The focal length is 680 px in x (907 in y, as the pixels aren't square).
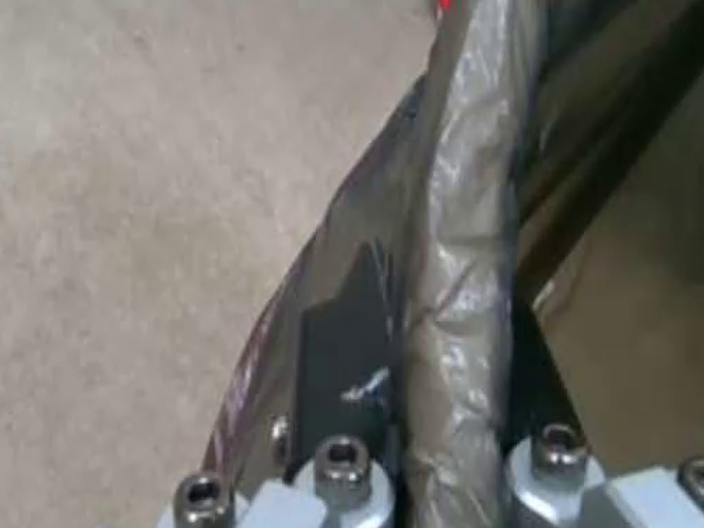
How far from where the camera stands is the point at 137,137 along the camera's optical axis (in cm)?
58.1

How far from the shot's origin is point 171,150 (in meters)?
0.594

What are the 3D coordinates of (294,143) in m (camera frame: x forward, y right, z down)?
(0.668, -0.057, -0.087)

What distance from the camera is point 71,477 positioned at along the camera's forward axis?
1.431 ft

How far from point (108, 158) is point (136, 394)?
0.161 metres

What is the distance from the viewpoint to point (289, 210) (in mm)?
632

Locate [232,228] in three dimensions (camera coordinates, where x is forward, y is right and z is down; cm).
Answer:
(59.1, -10.4, -2.2)

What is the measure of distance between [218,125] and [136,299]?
0.556ft

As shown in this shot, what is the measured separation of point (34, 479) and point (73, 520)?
0.104 feet

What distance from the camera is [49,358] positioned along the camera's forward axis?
0.461 meters

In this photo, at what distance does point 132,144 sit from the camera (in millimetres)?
575

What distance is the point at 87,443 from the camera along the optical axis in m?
0.451

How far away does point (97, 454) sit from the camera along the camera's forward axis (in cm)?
45.2

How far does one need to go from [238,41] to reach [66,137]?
0.684 feet

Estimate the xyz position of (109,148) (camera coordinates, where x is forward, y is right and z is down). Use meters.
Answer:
(0.563, -0.202, -0.071)

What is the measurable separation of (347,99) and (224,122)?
0.496 feet

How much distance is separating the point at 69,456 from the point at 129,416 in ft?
0.155

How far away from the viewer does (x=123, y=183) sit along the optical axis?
554 millimetres
